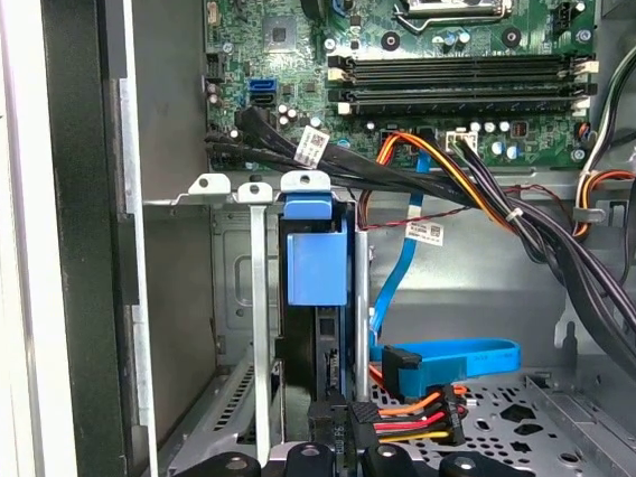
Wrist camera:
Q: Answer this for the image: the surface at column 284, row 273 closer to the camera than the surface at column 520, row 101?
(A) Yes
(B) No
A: A
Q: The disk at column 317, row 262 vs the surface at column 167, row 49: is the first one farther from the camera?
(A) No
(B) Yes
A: A
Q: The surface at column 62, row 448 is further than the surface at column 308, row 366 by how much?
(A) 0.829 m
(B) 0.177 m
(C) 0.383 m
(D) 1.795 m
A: B
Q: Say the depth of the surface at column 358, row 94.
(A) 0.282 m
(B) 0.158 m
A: A
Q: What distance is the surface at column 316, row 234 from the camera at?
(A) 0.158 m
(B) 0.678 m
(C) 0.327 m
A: A
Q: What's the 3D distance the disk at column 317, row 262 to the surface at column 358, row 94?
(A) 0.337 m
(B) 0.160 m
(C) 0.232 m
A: B
